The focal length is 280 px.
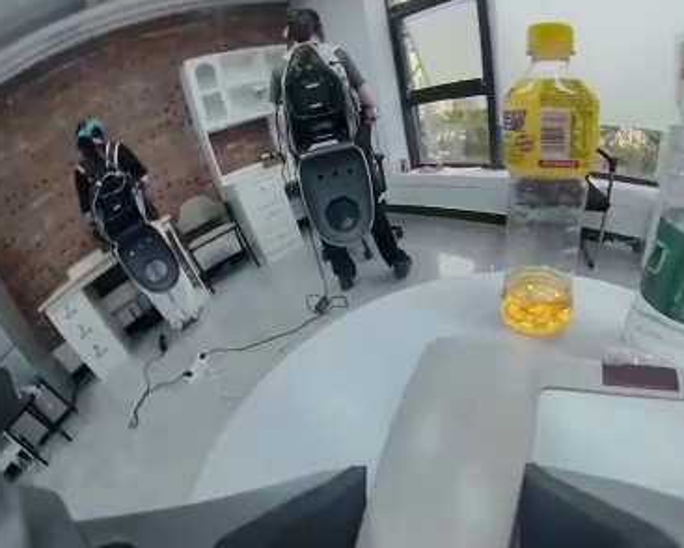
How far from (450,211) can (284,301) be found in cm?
161.7

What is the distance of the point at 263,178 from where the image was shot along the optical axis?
2.62 metres

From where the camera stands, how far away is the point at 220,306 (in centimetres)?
233.1

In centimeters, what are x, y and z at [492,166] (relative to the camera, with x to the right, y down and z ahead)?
(121.9, -98.0, 215.2)

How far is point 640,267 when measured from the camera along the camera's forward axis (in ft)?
3.51

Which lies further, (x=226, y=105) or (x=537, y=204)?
(x=226, y=105)

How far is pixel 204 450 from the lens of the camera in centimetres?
109.2

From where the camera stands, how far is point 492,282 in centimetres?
29.0

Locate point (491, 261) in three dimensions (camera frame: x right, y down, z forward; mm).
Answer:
(937, -108, 1633)

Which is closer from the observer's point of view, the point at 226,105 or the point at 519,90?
the point at 519,90

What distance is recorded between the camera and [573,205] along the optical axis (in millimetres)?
148

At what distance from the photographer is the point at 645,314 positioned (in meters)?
0.11

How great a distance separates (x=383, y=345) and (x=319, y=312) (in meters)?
1.48

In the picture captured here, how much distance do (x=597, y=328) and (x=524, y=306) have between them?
7.7 cm

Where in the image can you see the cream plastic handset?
(453,405)

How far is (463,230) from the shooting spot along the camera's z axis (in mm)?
2187

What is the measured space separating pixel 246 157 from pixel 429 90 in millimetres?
1938

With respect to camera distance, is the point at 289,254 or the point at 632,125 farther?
the point at 289,254

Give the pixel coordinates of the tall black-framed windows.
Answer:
(586, 30)
